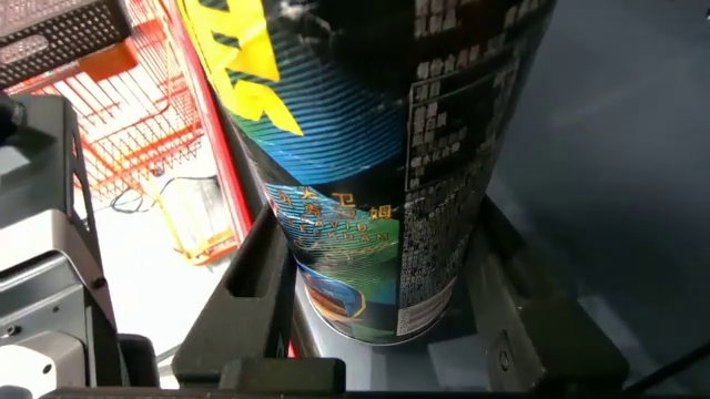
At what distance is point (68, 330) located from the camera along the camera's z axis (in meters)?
0.308

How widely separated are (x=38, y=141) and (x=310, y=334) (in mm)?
421

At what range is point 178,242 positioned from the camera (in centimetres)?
125.3

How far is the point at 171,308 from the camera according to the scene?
3.883 ft

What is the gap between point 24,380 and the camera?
27.6cm

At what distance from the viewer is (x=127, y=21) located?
0.567m

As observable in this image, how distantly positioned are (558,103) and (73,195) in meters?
0.452

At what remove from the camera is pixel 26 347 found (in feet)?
0.965

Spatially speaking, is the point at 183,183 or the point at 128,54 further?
the point at 183,183

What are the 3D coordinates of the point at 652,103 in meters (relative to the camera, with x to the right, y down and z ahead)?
(0.185, -0.058, 0.225)

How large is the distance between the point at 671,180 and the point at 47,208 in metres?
0.498

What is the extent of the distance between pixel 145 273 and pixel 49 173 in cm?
101.1

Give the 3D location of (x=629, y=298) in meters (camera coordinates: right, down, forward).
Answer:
(0.126, 0.046, 0.166)

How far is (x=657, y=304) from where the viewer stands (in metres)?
0.163

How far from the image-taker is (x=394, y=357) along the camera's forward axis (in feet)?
0.535

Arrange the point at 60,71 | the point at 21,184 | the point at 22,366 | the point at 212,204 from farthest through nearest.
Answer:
the point at 212,204, the point at 60,71, the point at 21,184, the point at 22,366

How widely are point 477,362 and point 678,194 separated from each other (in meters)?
0.142

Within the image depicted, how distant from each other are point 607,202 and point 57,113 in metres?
0.555

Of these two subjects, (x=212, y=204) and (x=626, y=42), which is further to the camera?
(x=212, y=204)

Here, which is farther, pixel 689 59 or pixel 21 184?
pixel 21 184

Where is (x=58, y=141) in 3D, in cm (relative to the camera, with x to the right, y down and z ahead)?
(-33.4, -6.4, 41.0)

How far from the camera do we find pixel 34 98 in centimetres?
44.0

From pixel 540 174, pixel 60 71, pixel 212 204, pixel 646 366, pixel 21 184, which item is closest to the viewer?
pixel 646 366
